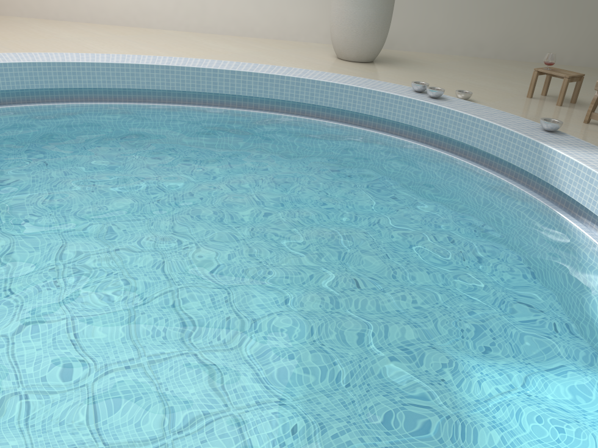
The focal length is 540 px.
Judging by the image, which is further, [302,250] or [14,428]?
[302,250]

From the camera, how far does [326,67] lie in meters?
5.25

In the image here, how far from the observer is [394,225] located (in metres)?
2.85

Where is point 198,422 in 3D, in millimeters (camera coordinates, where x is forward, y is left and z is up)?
(1582, 292, -578)

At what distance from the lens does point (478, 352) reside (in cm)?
197

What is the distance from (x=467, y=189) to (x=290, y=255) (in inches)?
58.0

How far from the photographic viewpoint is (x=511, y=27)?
6555 millimetres

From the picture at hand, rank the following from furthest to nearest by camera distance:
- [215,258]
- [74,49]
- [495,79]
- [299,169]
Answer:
[495,79] → [74,49] → [299,169] → [215,258]

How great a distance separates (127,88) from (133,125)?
58 centimetres

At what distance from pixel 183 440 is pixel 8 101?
364 cm

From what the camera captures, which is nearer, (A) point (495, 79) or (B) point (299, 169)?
(B) point (299, 169)

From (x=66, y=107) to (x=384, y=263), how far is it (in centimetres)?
302

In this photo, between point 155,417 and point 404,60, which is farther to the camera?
point 404,60

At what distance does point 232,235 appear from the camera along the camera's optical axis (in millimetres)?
2609

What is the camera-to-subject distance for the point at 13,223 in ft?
8.33

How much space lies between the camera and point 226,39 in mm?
6265

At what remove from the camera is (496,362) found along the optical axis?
193cm

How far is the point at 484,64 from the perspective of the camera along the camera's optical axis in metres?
6.24

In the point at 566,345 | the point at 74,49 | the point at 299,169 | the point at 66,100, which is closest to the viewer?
the point at 566,345

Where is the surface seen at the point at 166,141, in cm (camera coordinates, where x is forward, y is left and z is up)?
(374, 92, 57)

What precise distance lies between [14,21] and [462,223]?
18.8 feet

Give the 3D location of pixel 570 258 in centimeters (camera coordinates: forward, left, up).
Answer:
(269, -135, -17)

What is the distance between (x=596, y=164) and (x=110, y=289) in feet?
8.51
